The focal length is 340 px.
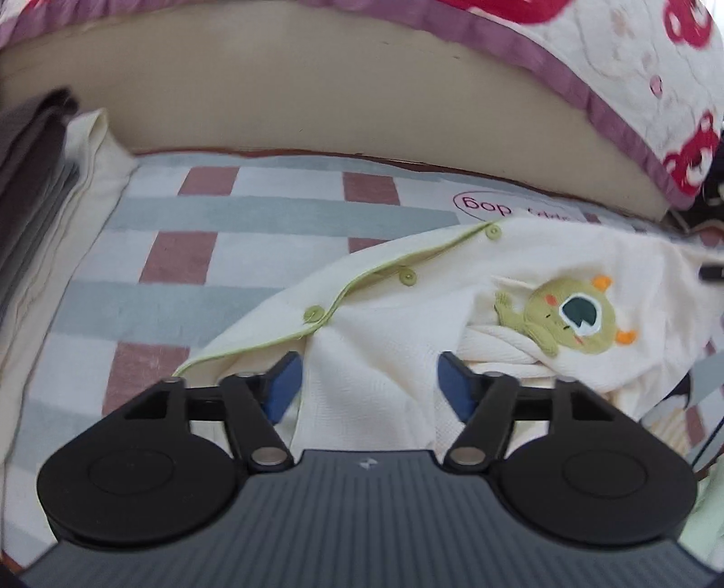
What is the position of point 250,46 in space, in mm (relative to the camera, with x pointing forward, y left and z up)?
(345, 156, 344)

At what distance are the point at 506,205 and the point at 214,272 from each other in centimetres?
41.7

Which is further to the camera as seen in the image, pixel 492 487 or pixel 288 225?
pixel 288 225

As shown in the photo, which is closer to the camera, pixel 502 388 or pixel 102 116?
pixel 502 388

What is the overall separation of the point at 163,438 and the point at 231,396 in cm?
2.8

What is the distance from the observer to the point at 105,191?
1.079 ft

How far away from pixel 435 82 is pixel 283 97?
0.210m

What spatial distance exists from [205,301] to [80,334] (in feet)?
0.430

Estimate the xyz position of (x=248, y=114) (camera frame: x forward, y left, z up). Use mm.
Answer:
(425, 173, 273)

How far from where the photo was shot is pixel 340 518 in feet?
0.157

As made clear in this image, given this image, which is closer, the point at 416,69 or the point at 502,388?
the point at 502,388

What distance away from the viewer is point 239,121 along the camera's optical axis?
16.98 inches

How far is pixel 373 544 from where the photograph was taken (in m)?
0.043

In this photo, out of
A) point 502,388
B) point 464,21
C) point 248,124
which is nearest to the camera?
point 502,388

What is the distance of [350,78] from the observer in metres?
0.377

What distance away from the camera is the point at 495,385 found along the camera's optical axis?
0.317 feet

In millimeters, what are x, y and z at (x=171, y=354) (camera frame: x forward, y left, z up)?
(238, 156, -44)

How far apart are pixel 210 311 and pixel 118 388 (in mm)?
106

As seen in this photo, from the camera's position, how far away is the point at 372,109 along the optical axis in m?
0.408

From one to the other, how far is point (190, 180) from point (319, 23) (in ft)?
0.871

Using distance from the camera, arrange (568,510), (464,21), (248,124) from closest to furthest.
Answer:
(568,510), (464,21), (248,124)

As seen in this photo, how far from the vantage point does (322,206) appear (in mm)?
394

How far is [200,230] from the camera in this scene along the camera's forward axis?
332mm
